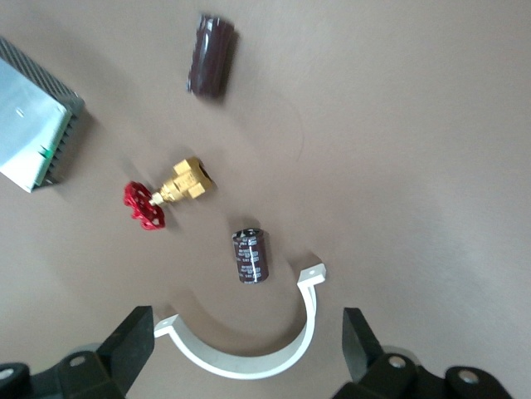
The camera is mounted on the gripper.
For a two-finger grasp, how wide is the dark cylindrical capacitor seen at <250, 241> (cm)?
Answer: 2.7
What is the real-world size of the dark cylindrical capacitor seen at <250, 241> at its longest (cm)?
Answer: 5.2
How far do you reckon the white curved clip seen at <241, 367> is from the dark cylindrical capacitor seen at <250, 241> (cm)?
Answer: 15.4
